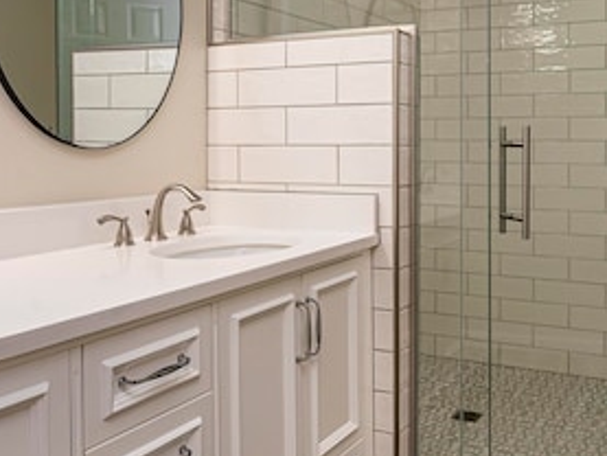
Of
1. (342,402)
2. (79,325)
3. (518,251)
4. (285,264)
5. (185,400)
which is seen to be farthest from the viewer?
(518,251)

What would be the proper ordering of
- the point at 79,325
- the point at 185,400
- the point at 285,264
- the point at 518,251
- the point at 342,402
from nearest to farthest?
the point at 79,325
the point at 185,400
the point at 285,264
the point at 342,402
the point at 518,251

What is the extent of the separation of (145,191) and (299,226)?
1.43ft

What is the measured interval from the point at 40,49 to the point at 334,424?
114 cm

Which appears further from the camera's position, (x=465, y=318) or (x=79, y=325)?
(x=465, y=318)

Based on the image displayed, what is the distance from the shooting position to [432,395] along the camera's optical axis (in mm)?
2198

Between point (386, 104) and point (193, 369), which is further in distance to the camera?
point (386, 104)

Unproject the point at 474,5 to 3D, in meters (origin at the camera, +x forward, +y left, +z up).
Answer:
(2.29, -0.53, 0.68)

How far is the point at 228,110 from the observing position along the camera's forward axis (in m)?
2.30

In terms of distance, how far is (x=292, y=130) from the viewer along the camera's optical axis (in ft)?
7.06

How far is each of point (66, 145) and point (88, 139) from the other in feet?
0.23

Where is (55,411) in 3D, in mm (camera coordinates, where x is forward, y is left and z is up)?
(1101, 348, -259)

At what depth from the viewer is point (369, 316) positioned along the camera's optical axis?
2.03 metres

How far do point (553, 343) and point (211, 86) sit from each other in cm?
170

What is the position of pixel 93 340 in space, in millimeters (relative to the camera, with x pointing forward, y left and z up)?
(1164, 314, -169)

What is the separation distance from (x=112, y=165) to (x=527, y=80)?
1.52m

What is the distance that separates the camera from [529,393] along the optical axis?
2.84m

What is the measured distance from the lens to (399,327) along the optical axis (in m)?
2.03

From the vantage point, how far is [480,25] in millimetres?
2311

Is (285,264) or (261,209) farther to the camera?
(261,209)

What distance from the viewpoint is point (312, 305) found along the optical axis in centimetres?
175

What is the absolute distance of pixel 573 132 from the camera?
2.79m

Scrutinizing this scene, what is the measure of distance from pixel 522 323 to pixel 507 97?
941 mm
